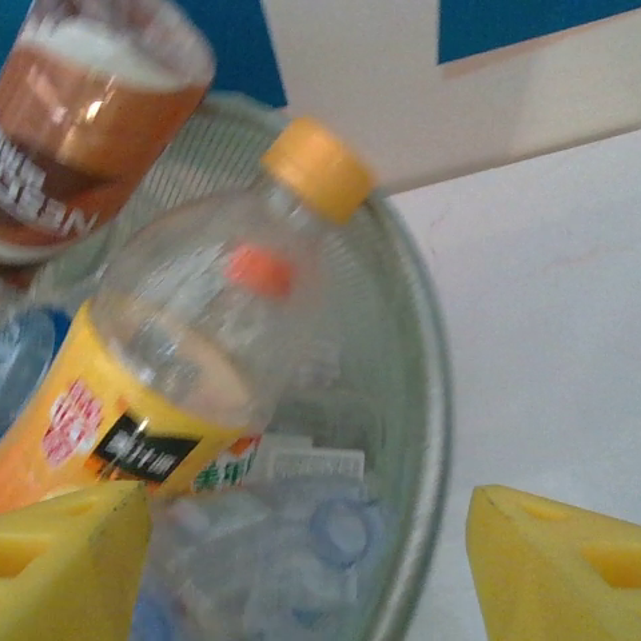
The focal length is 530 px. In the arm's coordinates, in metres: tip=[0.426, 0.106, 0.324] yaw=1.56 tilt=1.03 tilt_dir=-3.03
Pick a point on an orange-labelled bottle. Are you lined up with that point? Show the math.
Orange-labelled bottle: pixel (163, 387)
Where the gripper would land if lowered vertically: (393, 606)
Gap right in the image ≈ -0.041 m
Gap up in the image ≈ 0.036 m
Image right, in the arm's axes = (cos(yaw), sin(yaw)) = (cos(1.56), sin(1.56)) = (0.011, 1.000)
Image up, in the arm's axes = (-sin(yaw), cos(yaw)) = (-1.000, 0.011)
Move = gap right × image right + gap up × image up = -0.041 × (0.011, 1.000) + 0.036 × (-1.000, 0.011) = (-0.036, -0.041) m
Goal = tip + move = (0.426, 0.106) + (-0.036, -0.041) = (0.390, 0.065) m
Distance to move = √((-0.036)² + (-0.041)²) = 0.055 m
Lined up (within 0.02 m)? 0.055 ≥ 0.02, so no
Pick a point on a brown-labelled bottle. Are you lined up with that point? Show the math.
Brown-labelled bottle: pixel (76, 127)
Where the gripper would land if lowered vertically: (393, 606)
Gap right in the image ≈ -0.074 m
Gap up in the image ≈ 0.116 m
Image right, in the arm's axes = (cos(yaw), sin(yaw)) = (cos(1.56), sin(1.56)) = (0.011, 1.000)
Image up, in the arm's axes = (-sin(yaw), cos(yaw)) = (-1.000, 0.011)
Move = gap right × image right + gap up × image up = -0.074 × (0.011, 1.000) + 0.116 × (-1.000, 0.011) = (-0.117, -0.073) m
Goal = tip + move = (0.426, 0.106) + (-0.117, -0.073) = (0.309, 0.033) m
Distance to move = √((-0.117)² + (-0.073)²) = 0.138 m
Lined up (within 0.02 m)? 0.138 ≥ 0.02, so no
